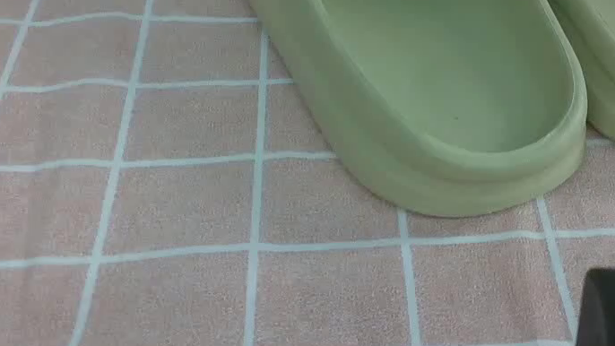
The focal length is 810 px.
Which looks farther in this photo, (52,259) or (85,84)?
(85,84)

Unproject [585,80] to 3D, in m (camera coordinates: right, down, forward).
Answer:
(0.099, -0.033, 0.280)

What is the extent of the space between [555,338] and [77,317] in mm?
139

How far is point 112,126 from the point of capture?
0.30 meters

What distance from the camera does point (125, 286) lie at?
0.25 m

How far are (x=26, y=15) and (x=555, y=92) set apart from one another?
0.22 m

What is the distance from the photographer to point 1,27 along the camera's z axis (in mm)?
342

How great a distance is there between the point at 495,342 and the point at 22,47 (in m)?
0.22

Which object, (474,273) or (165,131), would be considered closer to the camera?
(474,273)

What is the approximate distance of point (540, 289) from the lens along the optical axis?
24.3cm

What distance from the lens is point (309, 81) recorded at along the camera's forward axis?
0.949 ft

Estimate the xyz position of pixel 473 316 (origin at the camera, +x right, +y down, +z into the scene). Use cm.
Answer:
(4.9, 4.3, 23.8)

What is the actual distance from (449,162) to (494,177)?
1.5cm

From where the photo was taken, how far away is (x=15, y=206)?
27.8 centimetres

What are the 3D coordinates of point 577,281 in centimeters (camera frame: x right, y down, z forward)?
(8.3, 3.3, 24.5)

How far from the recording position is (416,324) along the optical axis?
0.24m

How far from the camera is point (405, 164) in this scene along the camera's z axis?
254 mm

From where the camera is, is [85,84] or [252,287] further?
[85,84]

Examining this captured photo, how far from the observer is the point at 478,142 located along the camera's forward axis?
261 mm

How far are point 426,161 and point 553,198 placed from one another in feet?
0.17

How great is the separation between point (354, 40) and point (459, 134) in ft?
0.20
